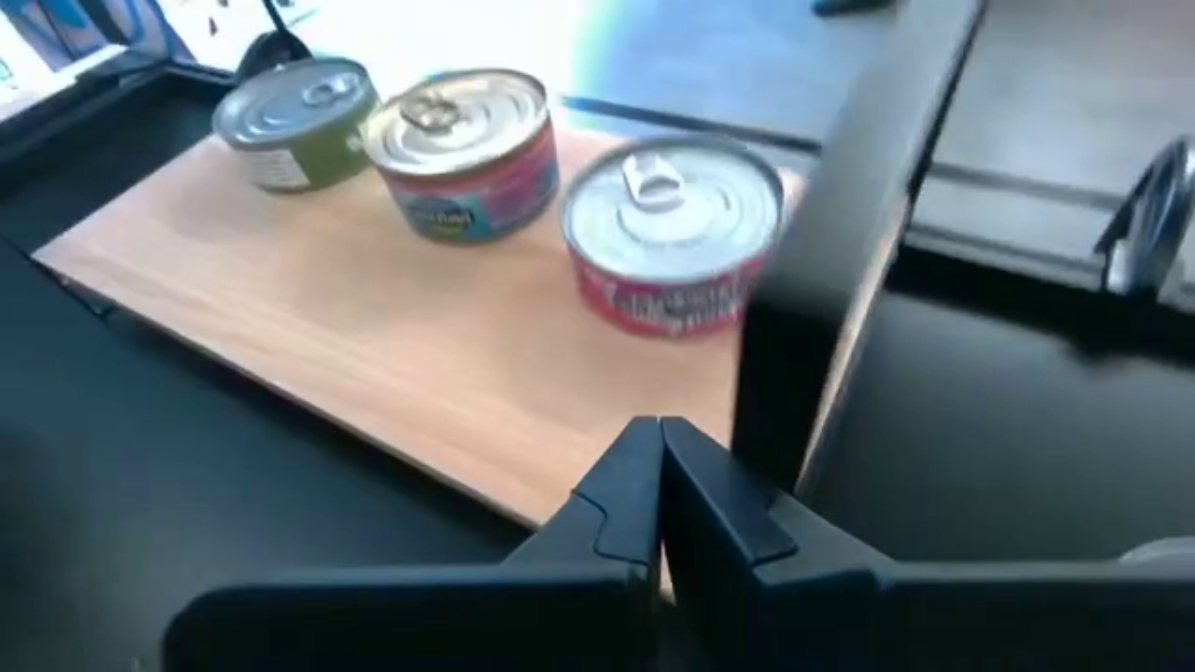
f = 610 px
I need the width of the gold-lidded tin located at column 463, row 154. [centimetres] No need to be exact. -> 8
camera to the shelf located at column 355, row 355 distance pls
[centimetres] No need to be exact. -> 25
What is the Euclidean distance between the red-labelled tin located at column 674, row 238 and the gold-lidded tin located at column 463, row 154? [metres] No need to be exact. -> 0.10
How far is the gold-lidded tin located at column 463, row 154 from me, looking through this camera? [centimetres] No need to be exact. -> 25
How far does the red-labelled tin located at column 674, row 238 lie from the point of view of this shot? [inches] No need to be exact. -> 9
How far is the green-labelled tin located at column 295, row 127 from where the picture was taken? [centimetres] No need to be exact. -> 30
